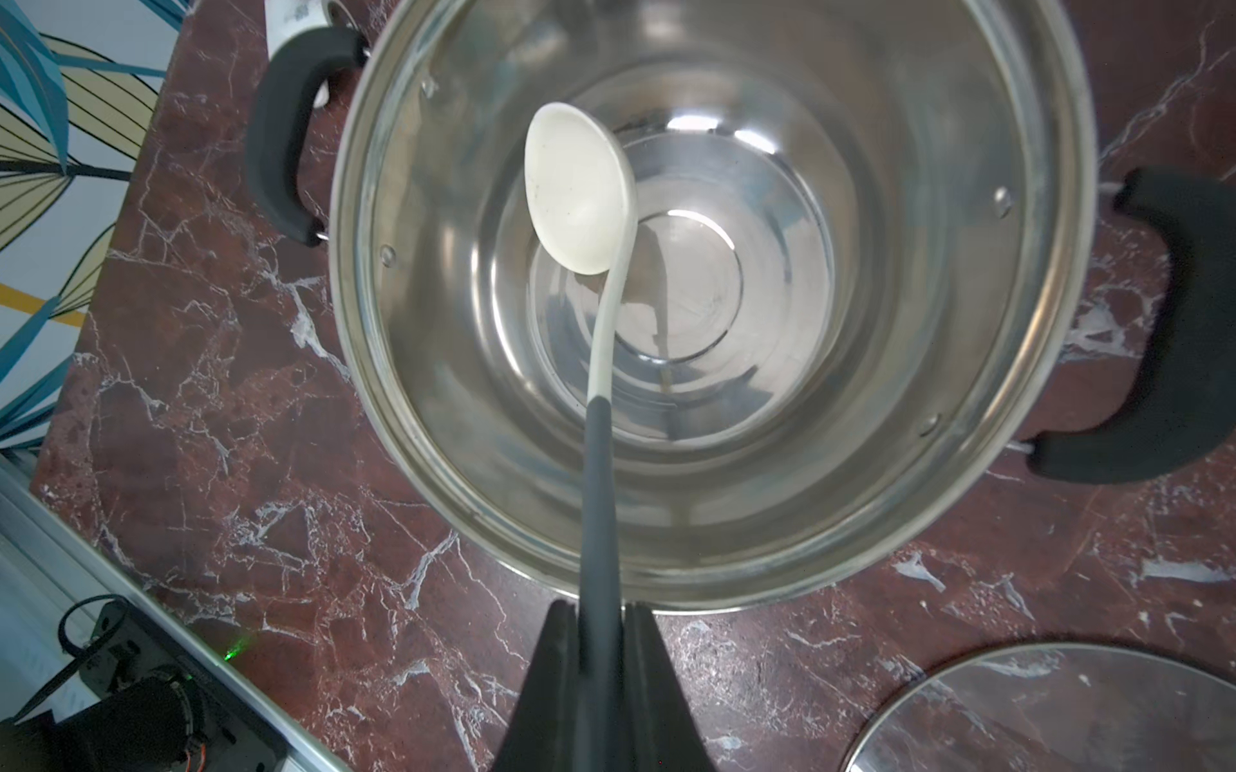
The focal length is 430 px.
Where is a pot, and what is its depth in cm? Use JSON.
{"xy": [860, 146], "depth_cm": 19.5}
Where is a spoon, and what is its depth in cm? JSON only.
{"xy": [577, 167], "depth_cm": 20.9}
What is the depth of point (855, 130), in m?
0.195
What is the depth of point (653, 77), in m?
0.239
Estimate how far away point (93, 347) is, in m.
0.380
